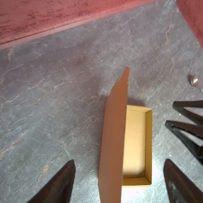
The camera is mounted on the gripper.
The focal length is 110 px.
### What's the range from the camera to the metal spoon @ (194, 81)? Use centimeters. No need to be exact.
40

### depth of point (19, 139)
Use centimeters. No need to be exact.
34

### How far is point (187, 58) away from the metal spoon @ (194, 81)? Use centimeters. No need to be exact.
10

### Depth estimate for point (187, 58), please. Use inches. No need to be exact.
17

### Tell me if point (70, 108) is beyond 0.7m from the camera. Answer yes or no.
No.

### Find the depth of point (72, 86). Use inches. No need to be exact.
15

